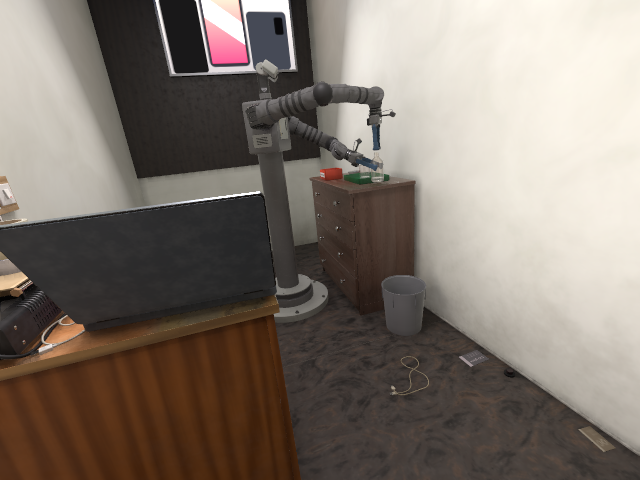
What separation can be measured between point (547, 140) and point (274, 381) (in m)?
1.188

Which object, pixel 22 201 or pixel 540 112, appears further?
pixel 22 201

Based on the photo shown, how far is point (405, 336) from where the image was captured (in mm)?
1667

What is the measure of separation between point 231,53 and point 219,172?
101.2cm

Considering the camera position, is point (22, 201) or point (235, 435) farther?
point (22, 201)

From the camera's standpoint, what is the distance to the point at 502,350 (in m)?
1.423

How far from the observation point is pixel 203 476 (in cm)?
72.8

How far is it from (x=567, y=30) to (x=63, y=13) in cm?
256.5

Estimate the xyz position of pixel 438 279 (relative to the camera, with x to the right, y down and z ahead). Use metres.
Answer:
(0.690, 0.230, 1.753)

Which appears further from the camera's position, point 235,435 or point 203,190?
point 203,190

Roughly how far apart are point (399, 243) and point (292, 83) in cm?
192.2

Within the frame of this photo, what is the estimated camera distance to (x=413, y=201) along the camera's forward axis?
1.782 m

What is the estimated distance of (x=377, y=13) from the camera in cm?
179.1

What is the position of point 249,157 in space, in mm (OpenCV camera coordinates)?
(-674, -789, 2877)

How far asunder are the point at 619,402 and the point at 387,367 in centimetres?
81.7

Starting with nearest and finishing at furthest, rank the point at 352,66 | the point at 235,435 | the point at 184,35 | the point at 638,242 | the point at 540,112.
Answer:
the point at 235,435, the point at 638,242, the point at 540,112, the point at 352,66, the point at 184,35

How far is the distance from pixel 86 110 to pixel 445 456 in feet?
8.455

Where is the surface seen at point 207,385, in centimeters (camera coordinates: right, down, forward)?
(-24.8, 32.0, 66.3)

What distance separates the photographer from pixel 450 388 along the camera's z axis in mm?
1308

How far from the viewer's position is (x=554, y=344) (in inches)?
46.51

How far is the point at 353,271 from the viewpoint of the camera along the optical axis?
181.6cm

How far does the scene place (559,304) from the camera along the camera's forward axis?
113.2cm

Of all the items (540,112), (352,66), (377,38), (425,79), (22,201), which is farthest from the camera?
(352,66)
